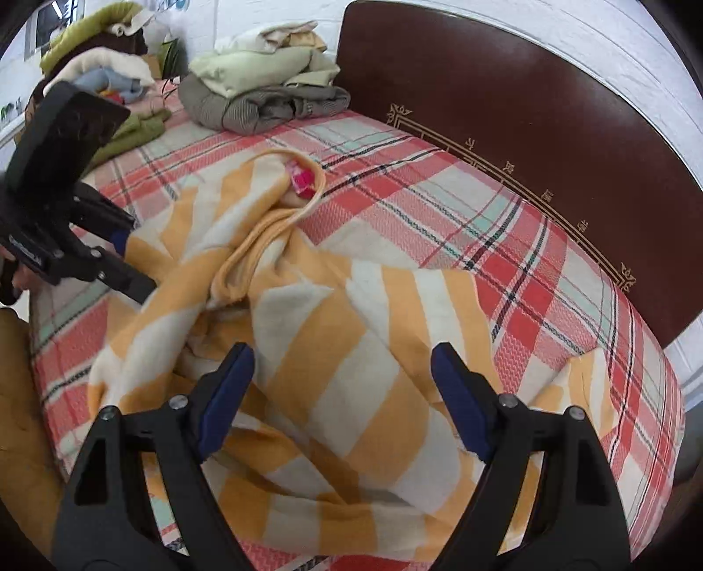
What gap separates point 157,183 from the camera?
263 mm

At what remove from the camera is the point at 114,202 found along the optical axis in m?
0.244

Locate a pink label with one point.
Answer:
[303,182]

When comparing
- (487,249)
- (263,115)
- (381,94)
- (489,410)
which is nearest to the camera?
(489,410)

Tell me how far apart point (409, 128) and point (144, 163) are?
440 millimetres

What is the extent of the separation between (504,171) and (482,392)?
409mm

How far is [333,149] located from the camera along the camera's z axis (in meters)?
0.332

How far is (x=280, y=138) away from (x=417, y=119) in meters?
0.238

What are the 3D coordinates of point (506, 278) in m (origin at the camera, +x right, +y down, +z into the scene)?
(0.172, 0.002, 0.244)

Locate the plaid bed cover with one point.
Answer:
(483,229)

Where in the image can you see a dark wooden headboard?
(527, 110)

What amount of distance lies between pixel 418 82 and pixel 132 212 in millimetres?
456

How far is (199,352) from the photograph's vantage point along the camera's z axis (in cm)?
14.8

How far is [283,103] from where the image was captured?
340mm

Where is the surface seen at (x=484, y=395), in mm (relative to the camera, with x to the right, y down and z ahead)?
(49, 41, 77)

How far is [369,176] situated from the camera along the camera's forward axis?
310 millimetres

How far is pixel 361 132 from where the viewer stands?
373 mm

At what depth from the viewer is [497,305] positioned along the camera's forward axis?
0.729 feet

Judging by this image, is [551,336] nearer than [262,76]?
Yes

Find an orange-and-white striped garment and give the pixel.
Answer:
[333, 316]

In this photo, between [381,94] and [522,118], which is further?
[381,94]
